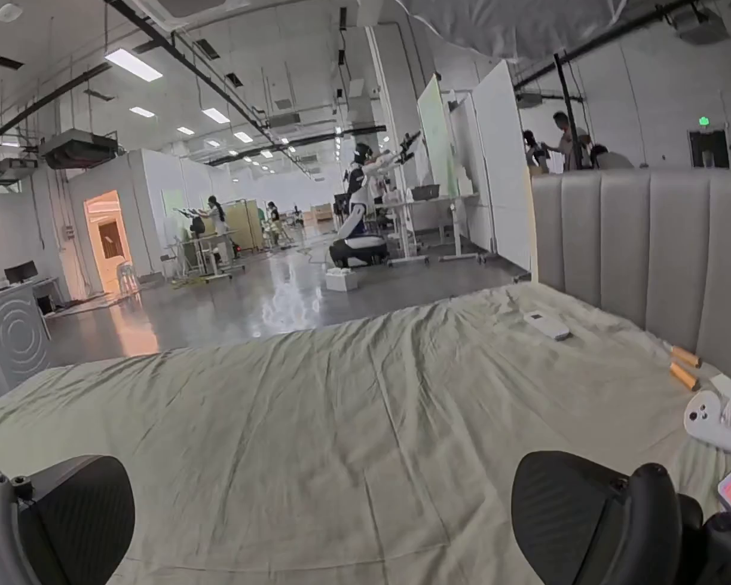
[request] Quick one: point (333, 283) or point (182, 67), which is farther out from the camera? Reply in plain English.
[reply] Point (182, 67) is more distant.
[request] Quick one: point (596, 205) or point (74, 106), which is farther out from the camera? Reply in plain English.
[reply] Point (74, 106) is more distant.
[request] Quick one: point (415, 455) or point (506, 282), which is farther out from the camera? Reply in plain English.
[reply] Point (506, 282) is more distant.
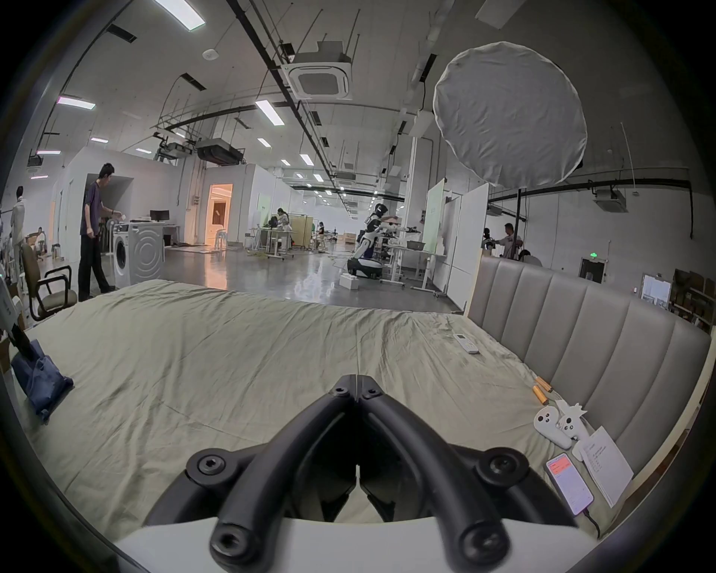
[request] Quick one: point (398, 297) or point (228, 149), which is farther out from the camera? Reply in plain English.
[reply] Point (228, 149) is more distant.
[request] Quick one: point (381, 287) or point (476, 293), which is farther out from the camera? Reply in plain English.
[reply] Point (381, 287) is more distant.
